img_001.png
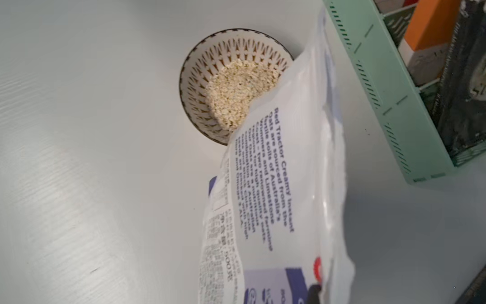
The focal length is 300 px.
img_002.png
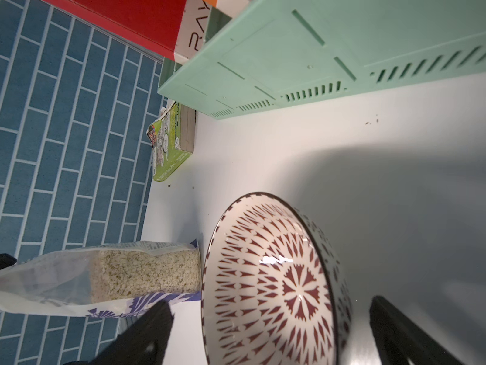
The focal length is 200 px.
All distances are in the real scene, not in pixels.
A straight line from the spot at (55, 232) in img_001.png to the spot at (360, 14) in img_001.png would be 36 centimetres long.
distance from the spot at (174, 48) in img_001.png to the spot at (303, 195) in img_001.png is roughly 31 centimetres
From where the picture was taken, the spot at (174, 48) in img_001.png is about 37 centimetres away.
